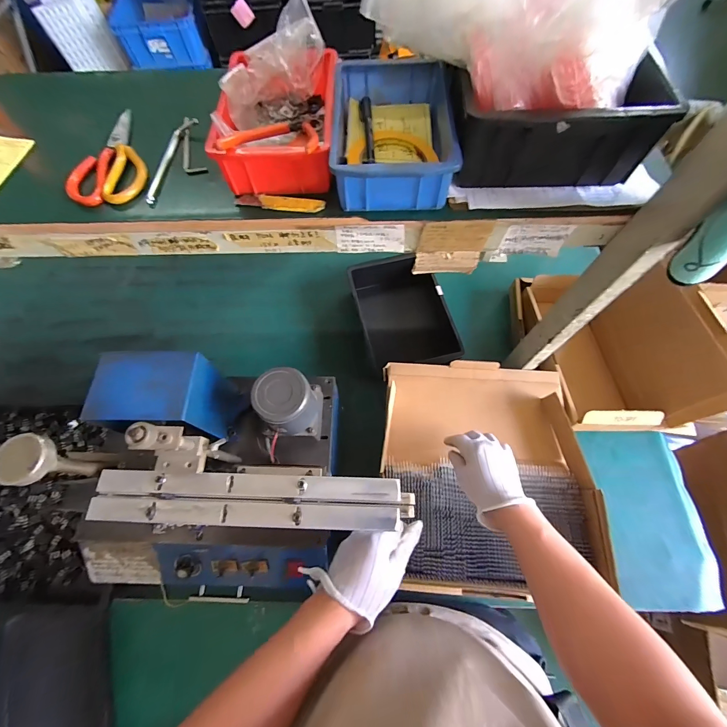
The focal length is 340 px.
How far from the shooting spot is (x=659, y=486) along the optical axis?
2.225 ft

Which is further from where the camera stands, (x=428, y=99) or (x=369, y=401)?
(x=369, y=401)

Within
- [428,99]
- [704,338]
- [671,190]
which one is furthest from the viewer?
[704,338]

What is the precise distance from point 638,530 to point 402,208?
29.26 inches

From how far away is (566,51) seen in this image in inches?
11.50

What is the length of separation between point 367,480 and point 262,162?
37.9 centimetres

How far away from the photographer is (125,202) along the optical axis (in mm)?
413

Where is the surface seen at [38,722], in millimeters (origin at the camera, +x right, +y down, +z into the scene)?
(-1020, 1125, 1078)

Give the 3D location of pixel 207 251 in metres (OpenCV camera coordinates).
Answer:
(-0.208, -0.150, 0.452)

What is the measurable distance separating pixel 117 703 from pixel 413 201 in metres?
1.69

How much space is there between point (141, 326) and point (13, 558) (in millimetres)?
541

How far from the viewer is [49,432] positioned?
729 millimetres

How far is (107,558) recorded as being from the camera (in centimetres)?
51.3

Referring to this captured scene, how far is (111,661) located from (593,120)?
1.78 metres

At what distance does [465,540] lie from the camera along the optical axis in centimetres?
52.6

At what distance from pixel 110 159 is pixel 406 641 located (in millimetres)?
658

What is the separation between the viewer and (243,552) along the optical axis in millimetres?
515

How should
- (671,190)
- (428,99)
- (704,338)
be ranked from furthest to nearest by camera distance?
(704,338), (428,99), (671,190)

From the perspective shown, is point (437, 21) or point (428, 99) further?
point (428, 99)

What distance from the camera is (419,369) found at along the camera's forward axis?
66.2cm

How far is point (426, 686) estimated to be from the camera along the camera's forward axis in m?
0.29

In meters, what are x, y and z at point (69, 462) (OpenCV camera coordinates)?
(-0.336, 0.113, 0.389)

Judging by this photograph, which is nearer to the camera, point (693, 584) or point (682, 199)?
point (682, 199)
